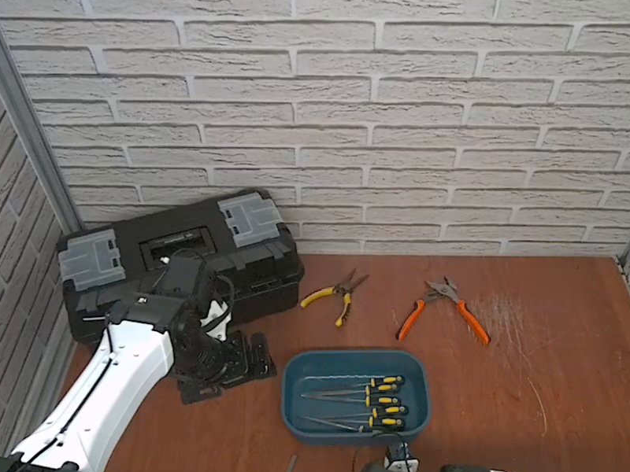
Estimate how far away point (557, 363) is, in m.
1.07
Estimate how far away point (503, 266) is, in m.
1.23
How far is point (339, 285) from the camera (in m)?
1.17
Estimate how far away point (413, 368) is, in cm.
97.8
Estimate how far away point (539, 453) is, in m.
0.95
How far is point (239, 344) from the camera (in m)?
0.76
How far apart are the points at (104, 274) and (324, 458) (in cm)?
47.8
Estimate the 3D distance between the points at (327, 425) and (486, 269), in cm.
51.0
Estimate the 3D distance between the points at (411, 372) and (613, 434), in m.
0.36
